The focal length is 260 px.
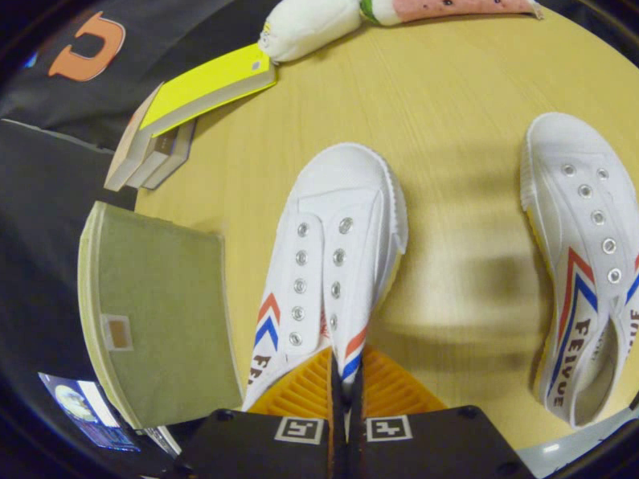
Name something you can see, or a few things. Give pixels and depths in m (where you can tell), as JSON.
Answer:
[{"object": "screen", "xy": [87, 413]}, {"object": "table", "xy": [469, 83], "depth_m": 0.164}]

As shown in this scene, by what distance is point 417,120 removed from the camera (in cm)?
18.9

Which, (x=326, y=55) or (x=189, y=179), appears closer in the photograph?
(x=326, y=55)

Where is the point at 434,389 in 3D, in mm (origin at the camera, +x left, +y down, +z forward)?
(-80, 126, 144)

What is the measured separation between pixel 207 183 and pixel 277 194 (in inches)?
6.58

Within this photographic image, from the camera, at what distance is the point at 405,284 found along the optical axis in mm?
173

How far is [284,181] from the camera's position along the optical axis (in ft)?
0.86

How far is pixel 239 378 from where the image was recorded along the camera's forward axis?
10.06 inches

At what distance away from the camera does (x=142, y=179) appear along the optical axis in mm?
418

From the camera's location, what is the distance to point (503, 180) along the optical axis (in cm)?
14.1

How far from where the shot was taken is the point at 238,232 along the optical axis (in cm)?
29.0

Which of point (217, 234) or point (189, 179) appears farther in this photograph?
point (189, 179)

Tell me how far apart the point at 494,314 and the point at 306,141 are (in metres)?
0.25

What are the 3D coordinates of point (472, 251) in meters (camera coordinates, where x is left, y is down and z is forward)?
(-0.099, 0.009, 0.148)

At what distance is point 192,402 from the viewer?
0.20m

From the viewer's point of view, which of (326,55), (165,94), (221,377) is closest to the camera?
(221,377)

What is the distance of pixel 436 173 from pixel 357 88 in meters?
0.16

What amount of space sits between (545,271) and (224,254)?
0.32m
